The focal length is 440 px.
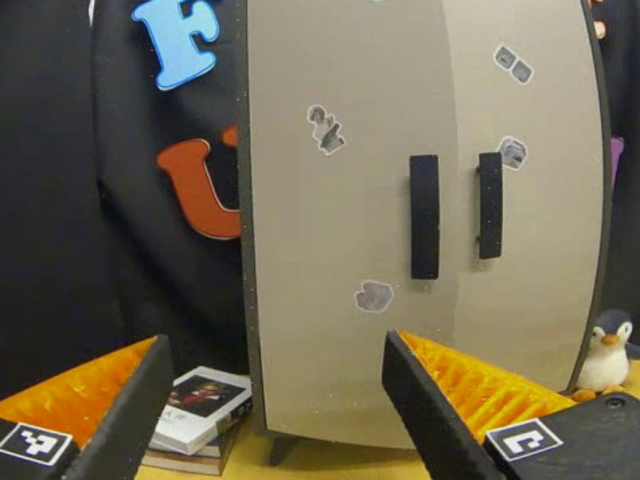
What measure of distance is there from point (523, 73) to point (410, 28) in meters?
0.149

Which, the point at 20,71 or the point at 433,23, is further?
the point at 20,71

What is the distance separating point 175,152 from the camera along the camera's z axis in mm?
1056

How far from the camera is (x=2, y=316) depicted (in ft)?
2.279

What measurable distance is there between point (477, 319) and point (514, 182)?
0.603 feet

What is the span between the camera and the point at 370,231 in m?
0.444

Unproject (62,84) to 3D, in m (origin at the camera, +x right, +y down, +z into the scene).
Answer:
(-0.590, -0.377, 0.807)

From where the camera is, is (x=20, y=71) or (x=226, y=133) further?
(x=226, y=133)

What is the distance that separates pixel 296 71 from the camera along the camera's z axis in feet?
1.402

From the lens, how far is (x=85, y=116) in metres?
0.914

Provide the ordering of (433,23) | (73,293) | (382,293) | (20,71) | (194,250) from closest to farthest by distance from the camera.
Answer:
(433,23)
(382,293)
(20,71)
(73,293)
(194,250)

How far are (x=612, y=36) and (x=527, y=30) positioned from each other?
0.866 meters

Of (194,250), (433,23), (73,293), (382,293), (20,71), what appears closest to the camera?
(433,23)

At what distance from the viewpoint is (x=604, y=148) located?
0.455 metres

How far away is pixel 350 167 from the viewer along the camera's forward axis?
43.1 cm

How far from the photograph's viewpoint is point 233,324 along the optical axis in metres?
1.234

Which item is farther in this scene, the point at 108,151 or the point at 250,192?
the point at 108,151

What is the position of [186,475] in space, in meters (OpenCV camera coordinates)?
(-0.234, 0.533, 0.694)

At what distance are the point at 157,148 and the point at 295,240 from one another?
750mm

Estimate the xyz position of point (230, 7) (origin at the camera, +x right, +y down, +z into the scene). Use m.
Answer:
(-0.220, -0.648, 0.922)

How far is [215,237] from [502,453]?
1110 millimetres

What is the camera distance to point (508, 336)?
19.83 inches

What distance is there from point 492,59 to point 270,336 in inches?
17.01
